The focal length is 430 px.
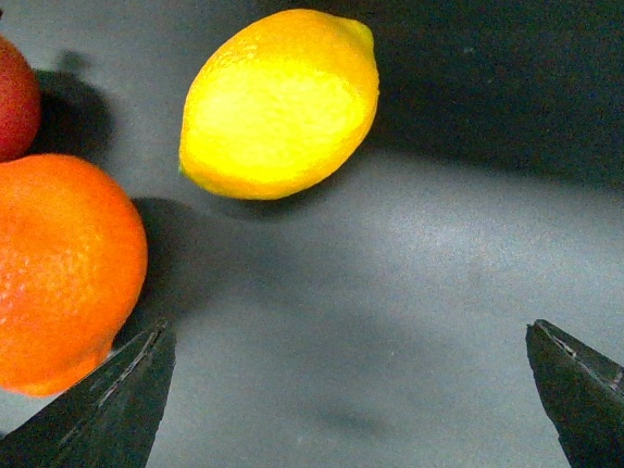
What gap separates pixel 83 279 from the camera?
0.152 m

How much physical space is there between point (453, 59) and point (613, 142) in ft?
0.263

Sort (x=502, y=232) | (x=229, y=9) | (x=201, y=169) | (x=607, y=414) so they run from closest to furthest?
(x=607, y=414)
(x=201, y=169)
(x=502, y=232)
(x=229, y=9)

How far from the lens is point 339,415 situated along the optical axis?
0.195 meters

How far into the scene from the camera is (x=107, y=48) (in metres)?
0.236

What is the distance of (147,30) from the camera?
0.234m

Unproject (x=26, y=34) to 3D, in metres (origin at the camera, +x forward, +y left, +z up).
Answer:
(0.244, 0.162, 0.113)

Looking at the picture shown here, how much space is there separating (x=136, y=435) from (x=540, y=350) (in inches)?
3.39

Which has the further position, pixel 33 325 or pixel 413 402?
pixel 413 402

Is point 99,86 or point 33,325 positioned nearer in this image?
point 33,325

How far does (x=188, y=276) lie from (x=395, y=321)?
0.102 meters

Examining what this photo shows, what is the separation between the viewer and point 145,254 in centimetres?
18.1

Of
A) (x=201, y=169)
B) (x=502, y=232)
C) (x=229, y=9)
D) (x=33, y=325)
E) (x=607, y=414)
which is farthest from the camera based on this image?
(x=229, y=9)

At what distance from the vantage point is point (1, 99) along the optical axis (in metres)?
0.190

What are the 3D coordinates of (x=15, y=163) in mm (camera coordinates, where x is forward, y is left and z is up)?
(160, 110, 26)

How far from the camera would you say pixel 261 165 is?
158 mm

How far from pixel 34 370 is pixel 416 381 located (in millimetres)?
150

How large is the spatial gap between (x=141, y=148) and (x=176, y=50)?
56 mm

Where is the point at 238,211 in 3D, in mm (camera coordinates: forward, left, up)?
(213, 36, 11)

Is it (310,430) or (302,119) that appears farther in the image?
(310,430)

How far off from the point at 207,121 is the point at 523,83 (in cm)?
14.6

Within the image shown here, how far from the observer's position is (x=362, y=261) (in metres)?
0.201

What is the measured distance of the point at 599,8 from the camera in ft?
0.651
